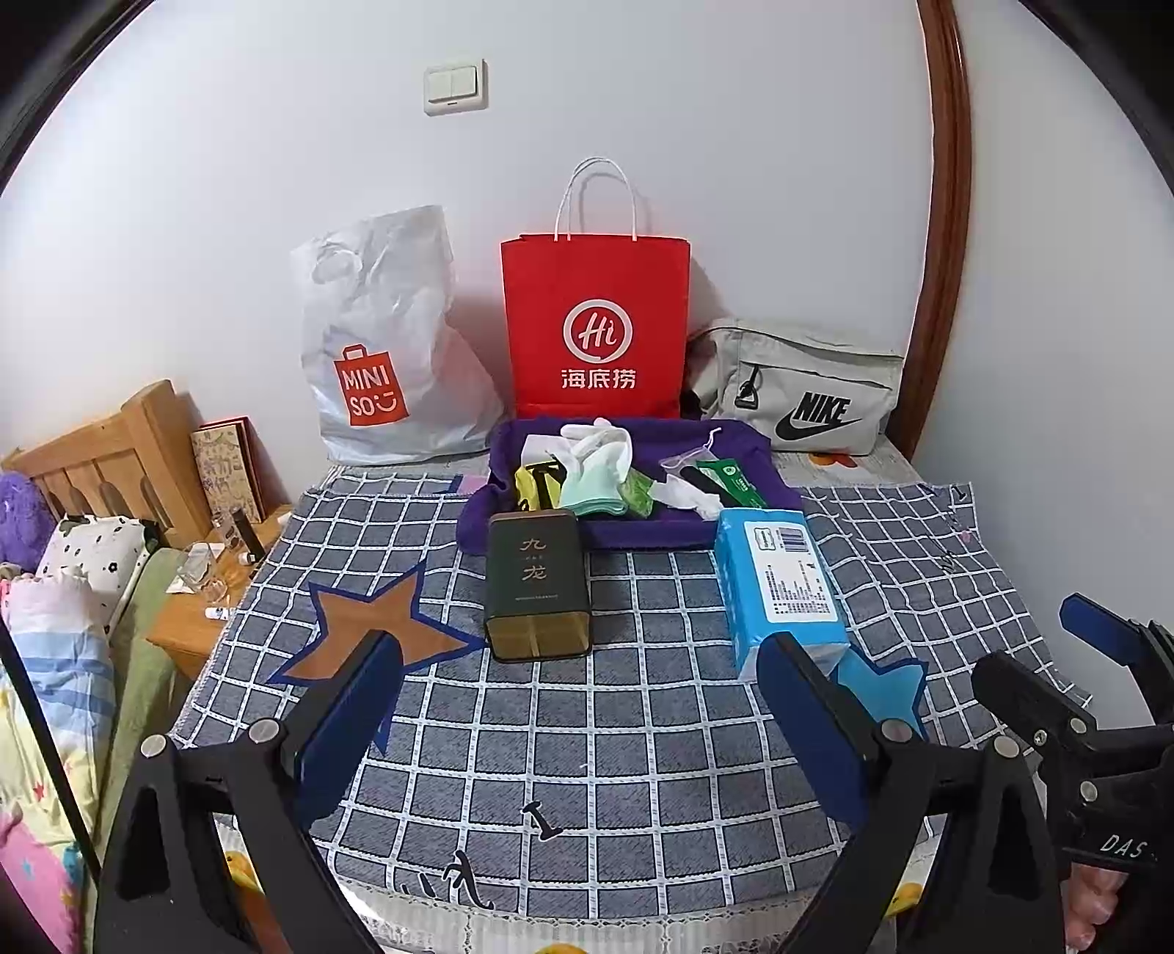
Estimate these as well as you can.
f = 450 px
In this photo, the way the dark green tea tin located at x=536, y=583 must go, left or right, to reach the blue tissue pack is right.
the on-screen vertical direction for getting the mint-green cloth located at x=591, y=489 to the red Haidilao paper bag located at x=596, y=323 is up
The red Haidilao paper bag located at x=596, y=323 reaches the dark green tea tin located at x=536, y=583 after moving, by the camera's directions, 54 mm left, 287 mm down and 187 mm back.
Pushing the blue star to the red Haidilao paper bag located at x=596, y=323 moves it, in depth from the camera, farther
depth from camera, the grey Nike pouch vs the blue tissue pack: farther
